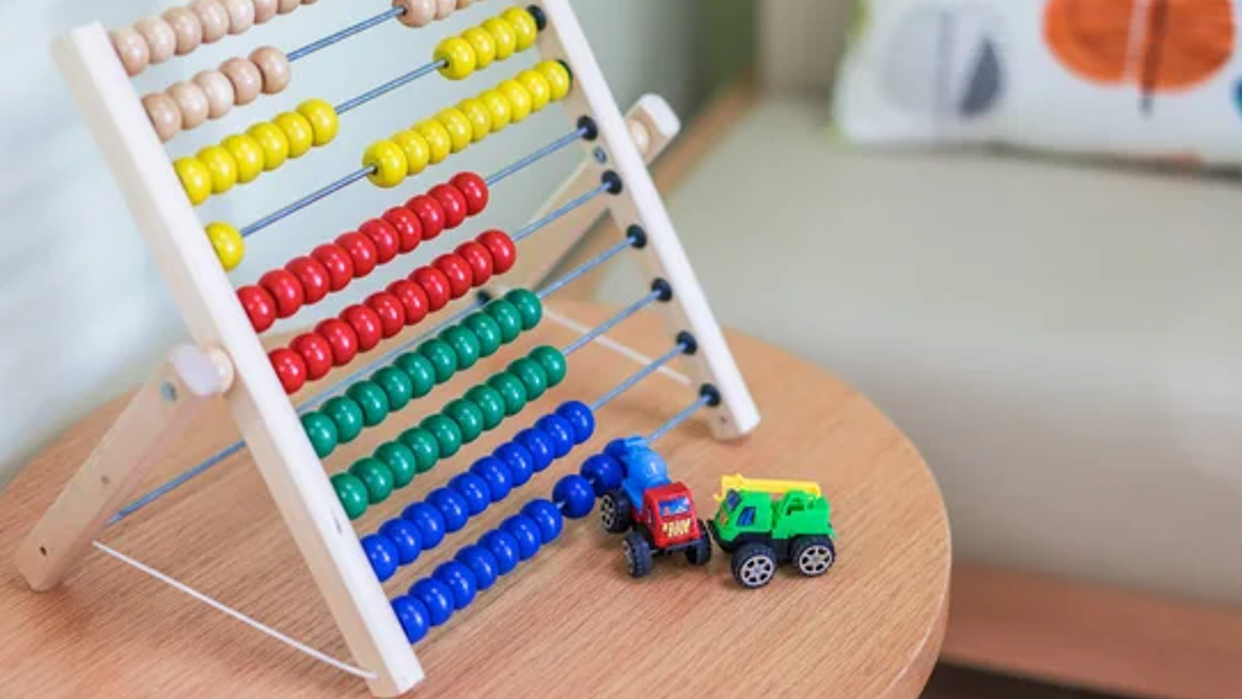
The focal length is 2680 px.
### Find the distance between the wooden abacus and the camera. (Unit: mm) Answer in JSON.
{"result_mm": 962}

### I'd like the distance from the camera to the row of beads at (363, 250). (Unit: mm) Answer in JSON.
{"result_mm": 953}

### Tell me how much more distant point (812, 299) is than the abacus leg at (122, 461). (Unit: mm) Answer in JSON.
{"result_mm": 373}

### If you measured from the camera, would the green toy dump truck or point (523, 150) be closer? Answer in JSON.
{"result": "green toy dump truck"}

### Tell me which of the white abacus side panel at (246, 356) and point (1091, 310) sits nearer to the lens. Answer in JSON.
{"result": "white abacus side panel at (246, 356)"}

